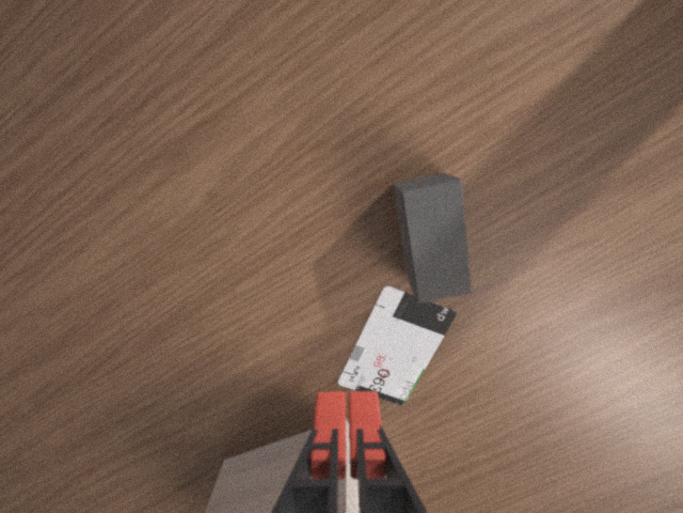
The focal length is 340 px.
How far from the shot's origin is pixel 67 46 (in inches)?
7.02

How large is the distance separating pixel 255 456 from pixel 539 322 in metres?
0.233

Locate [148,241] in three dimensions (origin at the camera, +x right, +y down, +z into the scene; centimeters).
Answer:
(-12.2, -1.0, 21.4)

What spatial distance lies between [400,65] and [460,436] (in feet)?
0.871

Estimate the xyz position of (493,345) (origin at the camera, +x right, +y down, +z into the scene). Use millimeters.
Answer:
(107, 63, 238)

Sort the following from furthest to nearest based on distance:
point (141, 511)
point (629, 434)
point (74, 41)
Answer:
point (141, 511) > point (629, 434) > point (74, 41)

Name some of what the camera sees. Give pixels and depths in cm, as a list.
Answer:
- box [433, 236]: 17.8 cm
- card [396, 345]: 23.8 cm

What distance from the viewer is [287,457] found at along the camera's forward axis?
0.248m

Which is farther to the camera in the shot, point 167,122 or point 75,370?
point 75,370

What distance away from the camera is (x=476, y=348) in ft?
0.785

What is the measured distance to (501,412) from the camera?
0.847 ft

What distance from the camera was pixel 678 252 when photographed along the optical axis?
21.5 centimetres

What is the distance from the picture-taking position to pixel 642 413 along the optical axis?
25.8cm

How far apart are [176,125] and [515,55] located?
0.188m

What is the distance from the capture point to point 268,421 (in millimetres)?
262

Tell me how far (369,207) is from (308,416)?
0.548ft

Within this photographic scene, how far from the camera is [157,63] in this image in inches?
7.11

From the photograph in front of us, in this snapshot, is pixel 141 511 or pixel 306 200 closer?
pixel 306 200
